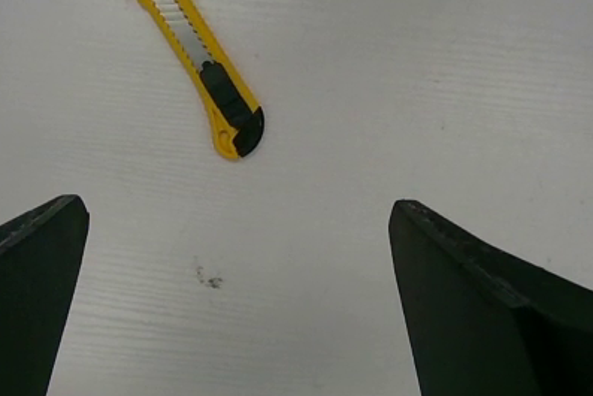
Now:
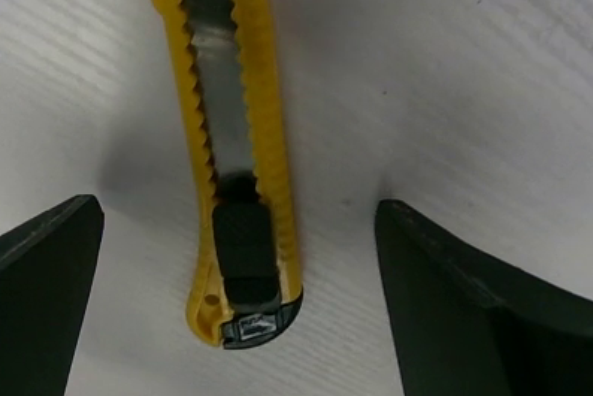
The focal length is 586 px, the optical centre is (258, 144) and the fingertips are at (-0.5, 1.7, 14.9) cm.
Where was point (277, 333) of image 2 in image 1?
[260, 135]
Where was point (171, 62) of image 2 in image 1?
[157, 26]
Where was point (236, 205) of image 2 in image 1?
[208, 69]
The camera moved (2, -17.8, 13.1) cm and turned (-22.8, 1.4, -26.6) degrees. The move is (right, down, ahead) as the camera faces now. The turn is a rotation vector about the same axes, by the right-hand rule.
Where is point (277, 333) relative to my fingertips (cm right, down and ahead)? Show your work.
Same point in image 1: (260, 135)
Lens distortion: small
Without the rotation = (260, 135) rotated by (22.8, -1.4, 26.6) degrees = (307, -105)
Shift in y = -105 - 333 = -438 px
Pixels from centre = -105 - 144 = -249 px
Depth = (focal length * move down - pixels from centre * move ahead) / shift = (586 * (-17.8) - (-249) * 13.1) / (-438) = (-10430.8 - (-3261.9)) / (-438) = -7168.9 / (-438) = 16.4 cm
Right of the camera = (x - centre x) * depth / focal length = (277 - 258) * 16.4 / 586 = 0.5 cm
Down from the camera = (y - centre y) * depth / focal length = (333 - 144) * 16.4 / 586 = 5.3 cm
Offset = (right, down, depth) - fingertips = (0.5, 5.3, 16.4) - (-0.5, 1.7, 14.9) = (1.0, 3.6, 1.5) cm
Would the fingertips close on that exact spot? no
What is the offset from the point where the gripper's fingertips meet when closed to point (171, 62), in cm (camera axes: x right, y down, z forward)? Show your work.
Same point in image 1: (157, 26)
Lens distortion: small
Without the rotation = (157, 26) rotated by (22.8, -1.4, 26.6) degrees = (259, -293)
Shift in y = -293 - 62 = -355 px
Pixels from centre = -293 - 144 = -437 px
Depth = (focal length * move down - pixels from centre * move ahead) / shift = (586 * (-17.8) - (-437) * 13.1) / (-355) = (-10430.8 - (-5724.7)) / (-355) = -4706.1 / (-355) = 13.3 cm
Right of the camera = (x - centre x) * depth / focal length = (171 - 258) * 13.3 / 586 = -2.0 cm
Down from the camera = (y - centre y) * depth / focal length = (62 - 144) * 13.3 / 586 = -1.9 cm
Offset = (right, down, depth) - fingertips = (-2.0, -1.9, 13.3) - (-0.5, 1.7, 14.9) = (-1.5, -3.6, -1.6) cm
Would the fingertips close on that exact spot? no
